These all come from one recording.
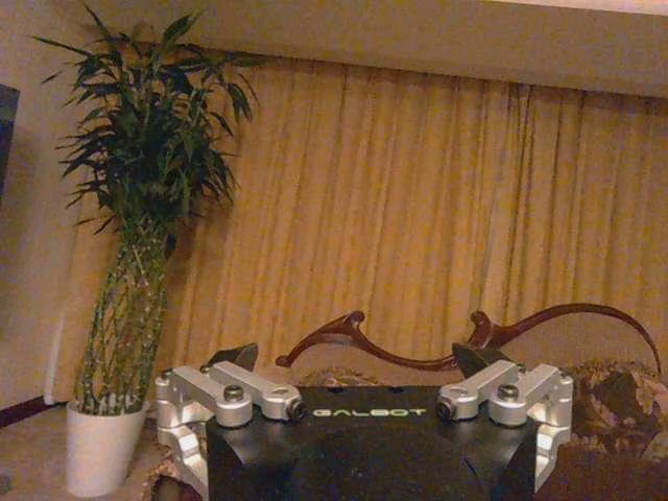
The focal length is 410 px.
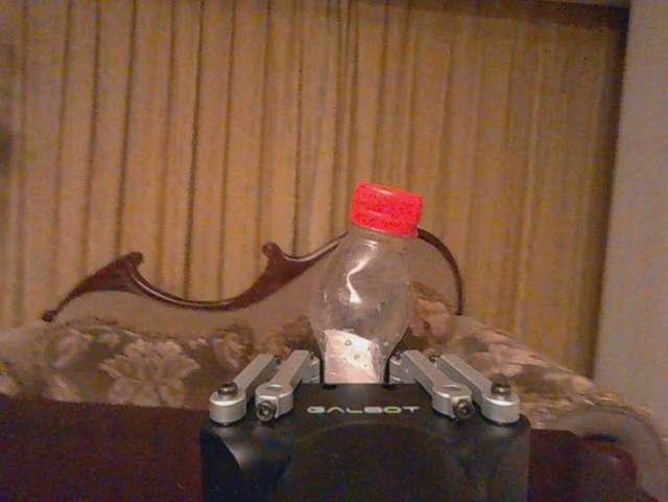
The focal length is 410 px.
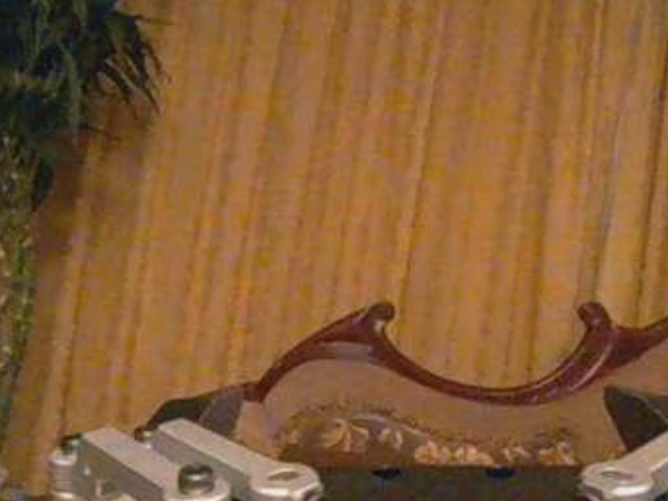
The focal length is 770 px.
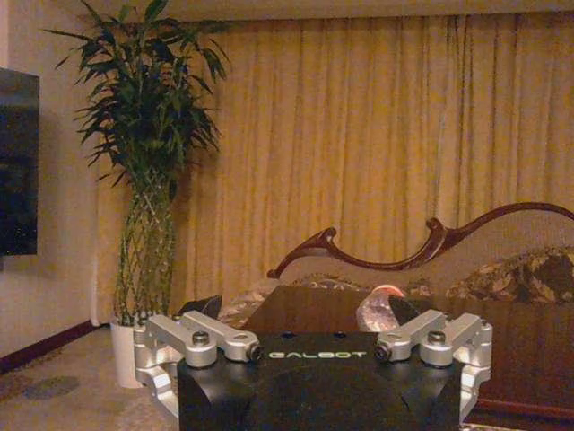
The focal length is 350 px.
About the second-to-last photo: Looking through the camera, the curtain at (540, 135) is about 2.51 m away.
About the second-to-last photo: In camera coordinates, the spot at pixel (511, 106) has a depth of 2.53 m.
